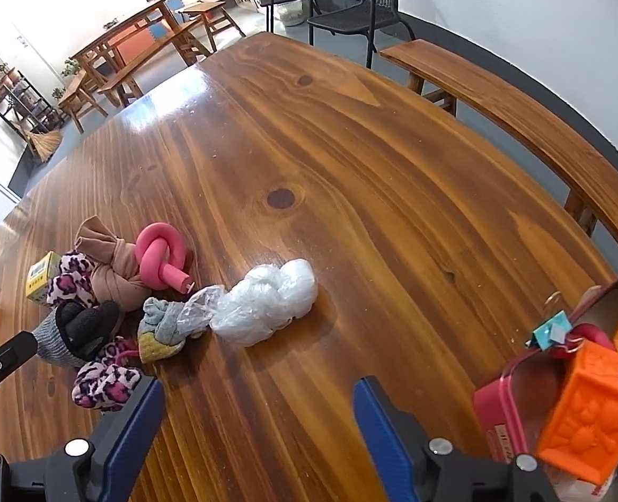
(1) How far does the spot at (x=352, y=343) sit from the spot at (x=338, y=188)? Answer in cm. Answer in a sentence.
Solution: The vector from the spot at (x=338, y=188) to the spot at (x=352, y=343) has a length of 13.8cm.
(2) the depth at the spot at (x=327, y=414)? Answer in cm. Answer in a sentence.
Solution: Seen from the camera, the spot at (x=327, y=414) lies at a depth of 18.7cm.
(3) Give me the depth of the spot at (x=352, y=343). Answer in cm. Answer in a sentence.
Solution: The spot at (x=352, y=343) appears at a camera distance of 20.9cm.
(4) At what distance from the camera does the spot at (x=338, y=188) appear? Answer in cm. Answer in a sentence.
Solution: From the lens, the spot at (x=338, y=188) is about 28.4cm away.
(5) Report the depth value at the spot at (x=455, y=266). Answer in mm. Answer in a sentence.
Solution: The camera is separated from the spot at (x=455, y=266) by 222mm.
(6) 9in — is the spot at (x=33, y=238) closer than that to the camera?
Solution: no
